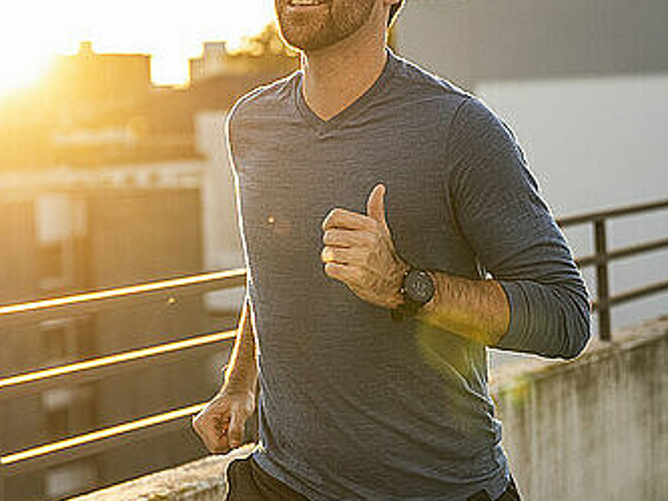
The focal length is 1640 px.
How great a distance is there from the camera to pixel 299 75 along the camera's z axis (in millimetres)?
3310

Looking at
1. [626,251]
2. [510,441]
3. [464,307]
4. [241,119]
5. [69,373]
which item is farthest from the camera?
[626,251]

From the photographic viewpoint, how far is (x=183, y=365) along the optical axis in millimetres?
58289

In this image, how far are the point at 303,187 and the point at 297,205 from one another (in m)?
0.04

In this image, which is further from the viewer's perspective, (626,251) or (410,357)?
(626,251)

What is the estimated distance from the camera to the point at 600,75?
61.6m

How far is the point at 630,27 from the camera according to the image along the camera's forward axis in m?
60.4

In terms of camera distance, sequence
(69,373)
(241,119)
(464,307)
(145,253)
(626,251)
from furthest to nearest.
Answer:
(145,253) → (626,251) → (69,373) → (241,119) → (464,307)

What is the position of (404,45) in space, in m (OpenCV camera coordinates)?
(2.82, -8.27, 65.89)

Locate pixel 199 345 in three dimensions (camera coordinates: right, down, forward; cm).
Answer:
(-53, 38, 644)

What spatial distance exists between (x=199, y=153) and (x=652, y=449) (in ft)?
209

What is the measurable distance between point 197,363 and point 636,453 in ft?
167

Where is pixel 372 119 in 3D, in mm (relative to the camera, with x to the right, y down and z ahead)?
(70, -240, 2992)

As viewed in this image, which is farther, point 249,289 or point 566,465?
point 566,465

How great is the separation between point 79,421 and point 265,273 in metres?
52.5

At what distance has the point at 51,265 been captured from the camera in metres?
55.4

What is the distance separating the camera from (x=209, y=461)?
20.2ft

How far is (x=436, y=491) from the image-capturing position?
3.03 metres

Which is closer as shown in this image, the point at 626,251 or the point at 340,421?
the point at 340,421

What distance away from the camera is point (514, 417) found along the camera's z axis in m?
7.54

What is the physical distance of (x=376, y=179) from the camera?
9.67 ft

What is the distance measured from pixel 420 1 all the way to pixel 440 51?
7.03ft

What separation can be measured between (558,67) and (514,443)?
55.4 m
